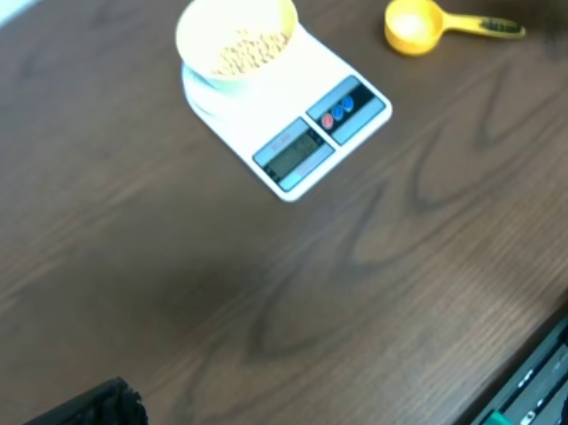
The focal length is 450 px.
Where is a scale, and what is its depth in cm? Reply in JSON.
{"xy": [295, 119], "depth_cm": 46.7}
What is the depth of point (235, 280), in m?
0.436
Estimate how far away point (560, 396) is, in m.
0.361
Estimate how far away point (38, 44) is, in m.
0.561
